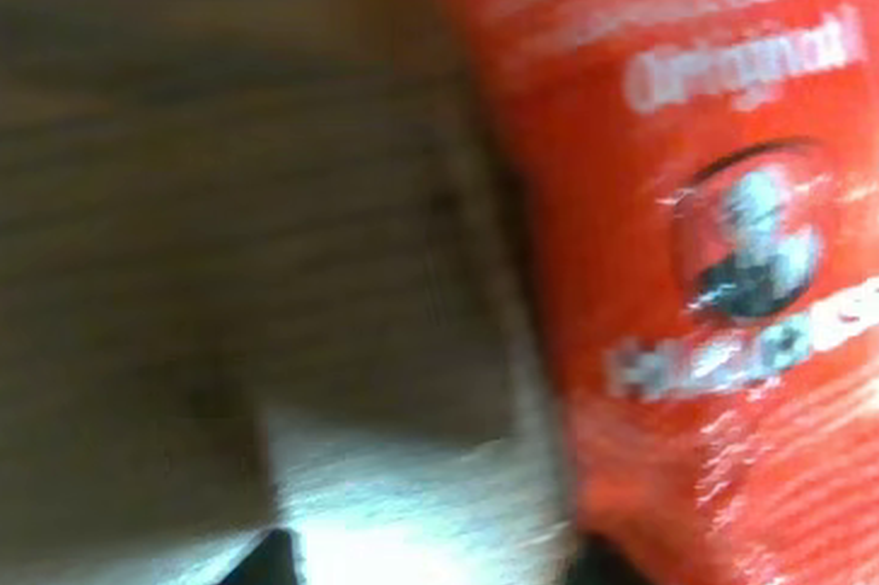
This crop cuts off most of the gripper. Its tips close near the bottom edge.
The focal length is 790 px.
pre-approach gripper alignment for the red snack packet seen at <839, 80>:
right: 4.4 centimeters / up: 5.7 centimeters
the red snack packet seen at <839, 80> depth:
8.2 centimeters
